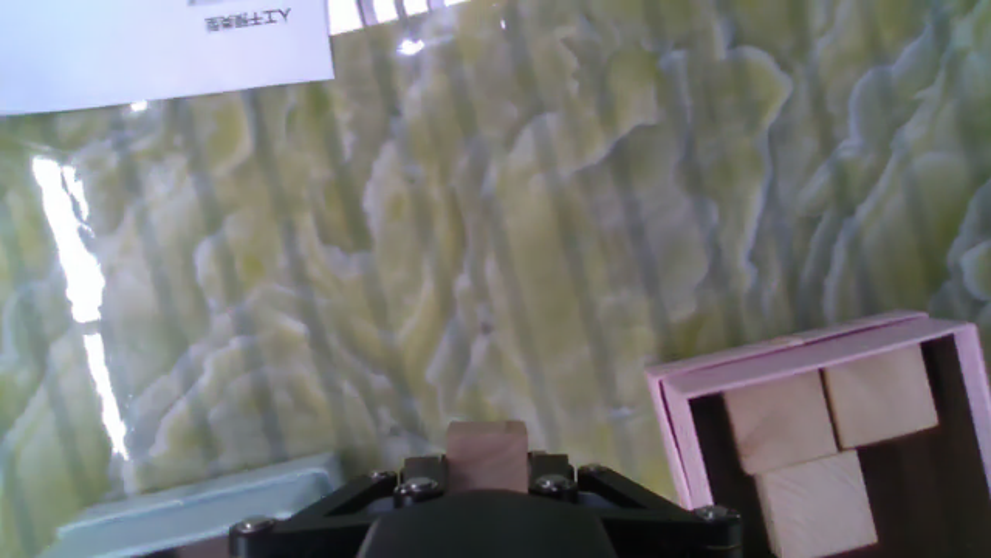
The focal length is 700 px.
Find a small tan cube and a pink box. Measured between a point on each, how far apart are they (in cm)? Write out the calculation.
Small tan cube: at (878, 392), depth ≈ 35.6 cm
Pink box: at (926, 470), depth ≈ 37.8 cm
Difference across the image ≈ 5.9 cm
Depth difference = 37.8 − 35.6 = 2.2 cm
Distance = √(difference across the image² + depth difference²) = √(5.9² + 2.2²) = 6.3 cm
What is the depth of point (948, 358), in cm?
35.7
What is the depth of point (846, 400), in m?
0.357
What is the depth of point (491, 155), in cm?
41.0
